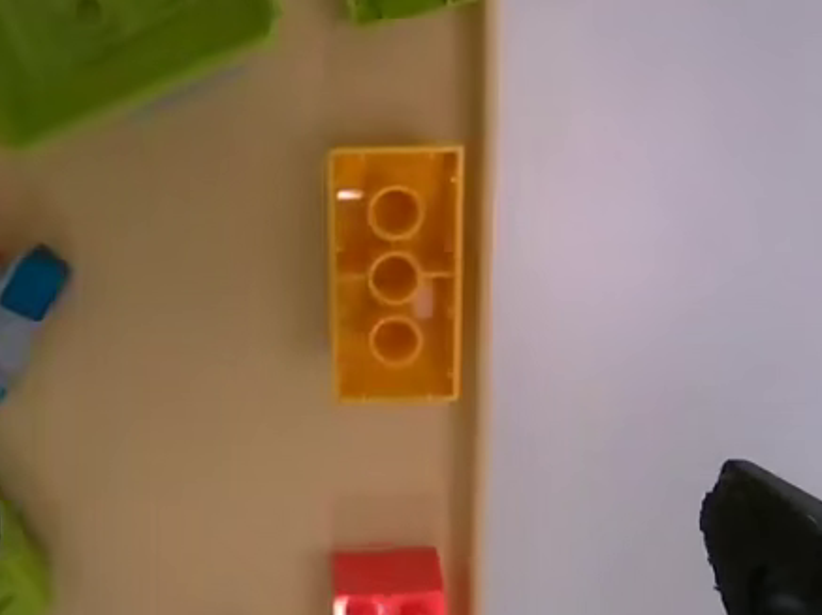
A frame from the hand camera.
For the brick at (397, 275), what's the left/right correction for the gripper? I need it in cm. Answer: Estimate: 1.4 cm right.
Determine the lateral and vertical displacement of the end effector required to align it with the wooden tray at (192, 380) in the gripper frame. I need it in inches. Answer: Shift 1.6 in left and 2.2 in down.
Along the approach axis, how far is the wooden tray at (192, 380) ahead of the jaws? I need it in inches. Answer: Estimated 3.9 in.
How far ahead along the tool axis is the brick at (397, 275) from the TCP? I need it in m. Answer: About 0.087 m along the axis.
